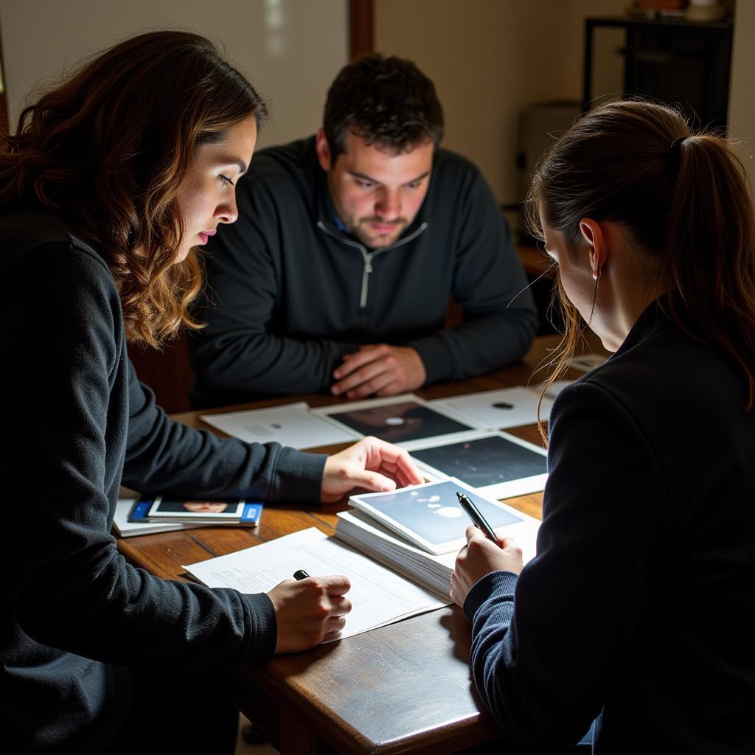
Input: Which of these is closer to the viewer: the man with curly dark hair or the black pen at <476, 516>? Answer in a sentence.
Output: The black pen sits closer.
Input: Which of these is closer to the viewer: the printed document at <324, 561> or the surface at <618, 535>? Answer in a sentence.
Output: The surface at <618, 535> sits closer.
Input: Which of these is closer to the viewer: the white-bordered photo at <439, 514> or the surface at <584, 433>? Answer in a sentence.
Output: The surface at <584, 433> sits closer.
Input: Which of these is closer to the viewer: the surface at <268, 259> or the surface at <695, 77>? Answer in a sentence.
Output: The surface at <268, 259> sits closer.
Input: What distance separates the printed document at <324, 561> from the man with curly dark hair at <362, 256>? (in m) Tell me briefly.
Output: About 0.97 meters, straight-line.
Input: How far are the black pen at <476, 516> and the white-bordered photo at <439, 514> from each other? (in m) Tell me briefly.
Output: 0.10 meters
Input: Based on this photo, what's the distance between the surface at <584, 433> and the surface at <695, 77>? (in m) Tell me briefly.
Output: ~2.00 meters
